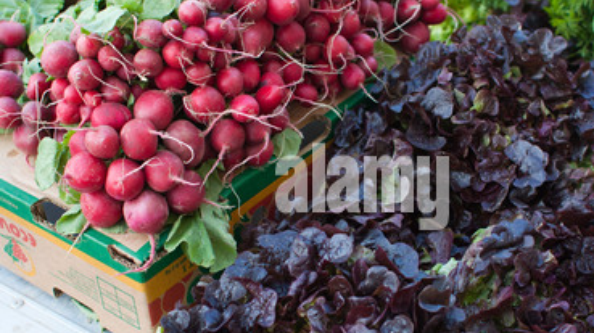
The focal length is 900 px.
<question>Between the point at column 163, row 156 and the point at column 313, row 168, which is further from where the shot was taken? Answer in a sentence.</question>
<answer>The more distant is the point at column 313, row 168.</answer>
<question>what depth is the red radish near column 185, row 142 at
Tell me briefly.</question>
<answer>Maybe 25.0 inches.</answer>
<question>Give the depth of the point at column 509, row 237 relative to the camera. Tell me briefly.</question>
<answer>Somewhere near 24.3 inches.</answer>
